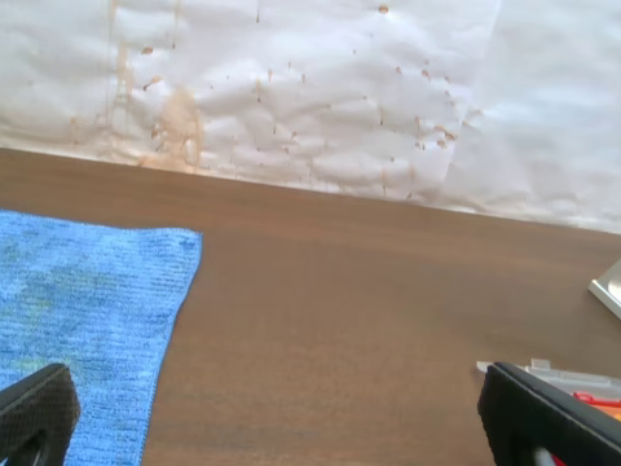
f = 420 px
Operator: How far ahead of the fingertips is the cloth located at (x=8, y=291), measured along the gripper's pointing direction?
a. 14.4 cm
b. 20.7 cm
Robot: b
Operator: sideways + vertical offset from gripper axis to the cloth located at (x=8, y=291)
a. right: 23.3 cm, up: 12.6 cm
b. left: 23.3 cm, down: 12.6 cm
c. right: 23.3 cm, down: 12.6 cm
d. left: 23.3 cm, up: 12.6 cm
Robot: b
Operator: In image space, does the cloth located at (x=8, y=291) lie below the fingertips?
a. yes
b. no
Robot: b
